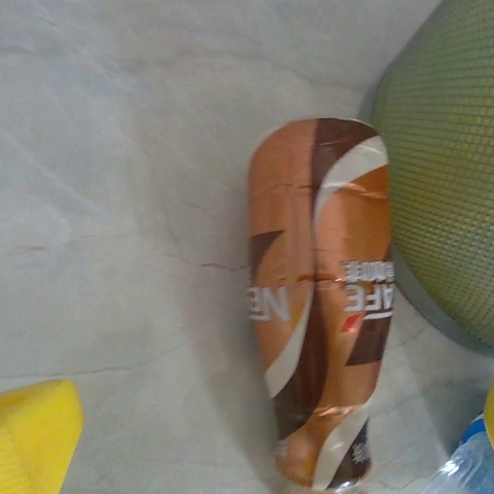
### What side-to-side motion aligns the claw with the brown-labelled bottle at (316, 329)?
To line the gripper up with the brown-labelled bottle at (316, 329), it needs to move 1.2 cm right.

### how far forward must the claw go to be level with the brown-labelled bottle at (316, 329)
The remaining forward travel before the fingers are even with the brown-labelled bottle at (316, 329) is 4.3 cm.

